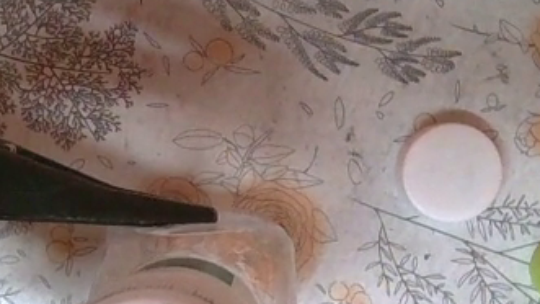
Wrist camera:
### For horizontal centring in the photo, must the round white cap at x=451, y=164 travel left or right?
left

### Based on the image, is the round white cap at x=451, y=164 more than 20 millimetres across?
Yep.

